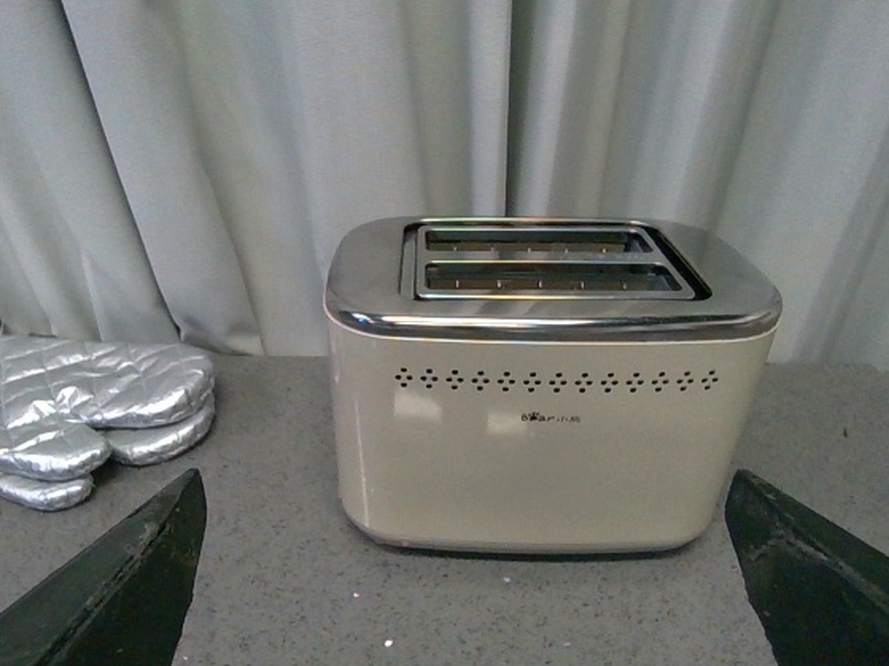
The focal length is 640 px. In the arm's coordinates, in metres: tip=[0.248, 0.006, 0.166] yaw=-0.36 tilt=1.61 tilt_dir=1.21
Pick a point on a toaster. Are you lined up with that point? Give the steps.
Toaster: at (547, 375)
Spot straight below the gripper: below the image
Gap right in the image ≈ 0.065 m
Gap up in the image ≈ 0.206 m
Image right, in the arm's axes = (cos(yaw), sin(yaw)) = (cos(-0.36), sin(-0.36)) = (0.936, -0.352)
Image up, in the arm's axes = (-sin(yaw), cos(yaw)) = (0.352, 0.936)
Move = gap right * image right + gap up * image up = 0.065 * (0.936, -0.352) + 0.206 * (0.352, 0.936) = (0.133, 0.170) m
Target = tip + move = (0.248, 0.006) + (0.133, 0.170) = (0.381, 0.176) m
Length of the move = sqrt(0.133^2 + 0.170^2) = 0.216 m
Lined up (within 0.02 m)? 0.216 >= 0.02, so no
